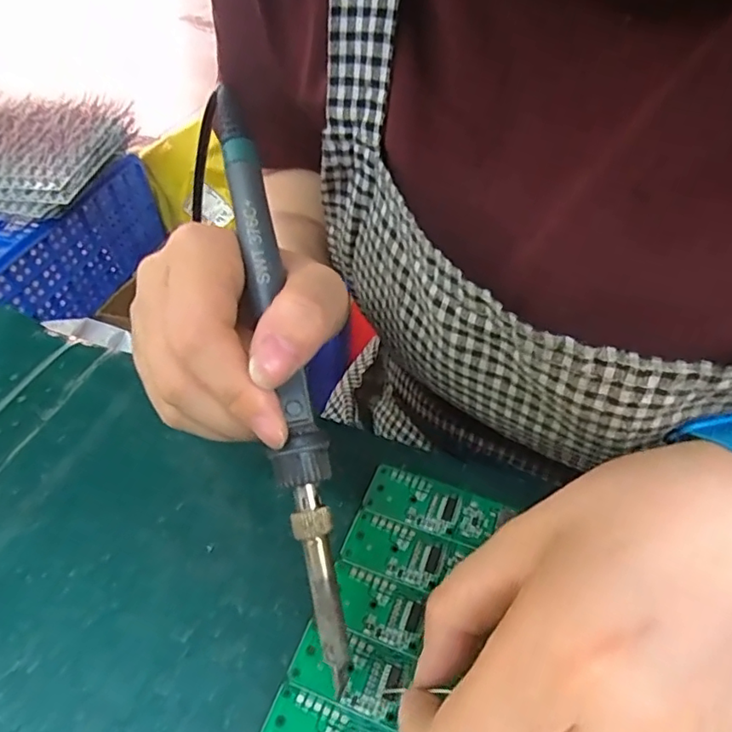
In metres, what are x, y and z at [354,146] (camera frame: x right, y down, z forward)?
(-0.004, -0.084, 0.213)

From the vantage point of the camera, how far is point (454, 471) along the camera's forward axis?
243mm

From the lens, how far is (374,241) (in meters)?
0.226

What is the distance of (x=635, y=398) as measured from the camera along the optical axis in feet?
0.513

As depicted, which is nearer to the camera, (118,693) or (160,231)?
(118,693)

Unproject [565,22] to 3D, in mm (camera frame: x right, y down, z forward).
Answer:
(59, -102, 165)

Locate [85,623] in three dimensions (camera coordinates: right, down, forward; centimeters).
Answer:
(-10.4, 9.5, 20.6)

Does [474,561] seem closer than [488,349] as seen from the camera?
Yes

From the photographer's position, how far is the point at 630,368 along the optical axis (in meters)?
0.150

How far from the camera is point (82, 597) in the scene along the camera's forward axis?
0.213m

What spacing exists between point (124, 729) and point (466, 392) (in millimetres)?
163

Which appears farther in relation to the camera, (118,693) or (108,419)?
(108,419)

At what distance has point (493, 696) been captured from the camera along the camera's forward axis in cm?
12.0

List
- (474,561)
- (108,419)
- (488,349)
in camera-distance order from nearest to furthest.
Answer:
1. (474,561)
2. (488,349)
3. (108,419)

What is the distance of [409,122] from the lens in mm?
200

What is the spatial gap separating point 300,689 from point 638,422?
0.135m

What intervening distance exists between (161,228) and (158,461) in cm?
104.4

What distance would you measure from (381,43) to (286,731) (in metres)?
0.225

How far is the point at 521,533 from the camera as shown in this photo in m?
0.160

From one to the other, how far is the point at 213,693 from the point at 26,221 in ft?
3.196

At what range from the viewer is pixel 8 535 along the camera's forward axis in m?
0.229

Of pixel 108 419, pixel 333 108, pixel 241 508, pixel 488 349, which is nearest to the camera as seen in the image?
pixel 488 349

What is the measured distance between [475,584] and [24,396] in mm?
238
